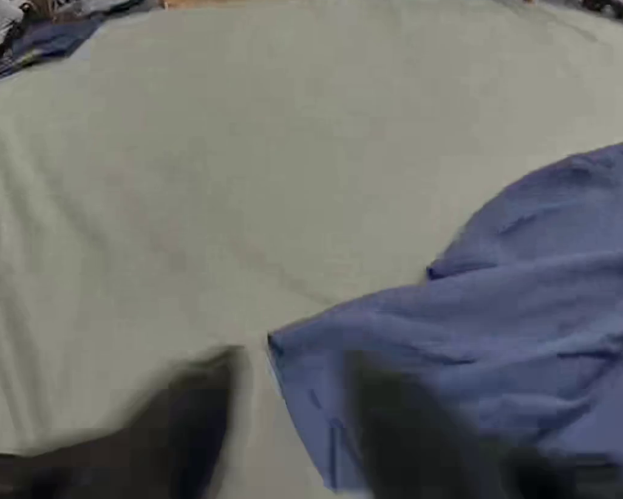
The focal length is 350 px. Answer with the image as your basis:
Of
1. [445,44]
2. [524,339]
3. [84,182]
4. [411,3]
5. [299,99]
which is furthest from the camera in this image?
[411,3]

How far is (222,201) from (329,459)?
20.9cm

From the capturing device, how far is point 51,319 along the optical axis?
21.7cm

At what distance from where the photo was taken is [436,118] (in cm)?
34.1

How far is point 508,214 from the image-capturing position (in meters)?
0.244

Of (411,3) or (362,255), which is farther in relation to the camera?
(411,3)

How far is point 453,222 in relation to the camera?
10.35 inches

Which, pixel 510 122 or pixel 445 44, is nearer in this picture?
pixel 510 122

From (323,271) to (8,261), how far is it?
0.961ft

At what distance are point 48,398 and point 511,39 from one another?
30.97 inches

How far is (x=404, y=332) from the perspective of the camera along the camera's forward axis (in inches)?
5.96

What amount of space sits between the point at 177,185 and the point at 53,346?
0.571 feet

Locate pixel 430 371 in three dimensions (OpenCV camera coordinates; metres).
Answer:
(0.052, 0.055, 0.143)

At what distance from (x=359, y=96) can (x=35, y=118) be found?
0.472m

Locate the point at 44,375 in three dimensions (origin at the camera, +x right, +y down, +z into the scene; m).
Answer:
(-0.189, 0.101, 0.193)

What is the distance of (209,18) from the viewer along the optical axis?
578mm

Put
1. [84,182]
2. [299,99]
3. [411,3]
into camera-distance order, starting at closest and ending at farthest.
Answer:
1. [84,182]
2. [299,99]
3. [411,3]

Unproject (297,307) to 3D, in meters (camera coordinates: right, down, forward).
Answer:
(-0.009, 0.039, 0.228)

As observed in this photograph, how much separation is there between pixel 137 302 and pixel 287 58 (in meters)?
0.380

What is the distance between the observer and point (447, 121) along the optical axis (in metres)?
0.337

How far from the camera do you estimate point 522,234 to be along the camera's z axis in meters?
0.236

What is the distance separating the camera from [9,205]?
0.926 feet

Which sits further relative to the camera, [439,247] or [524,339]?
[439,247]
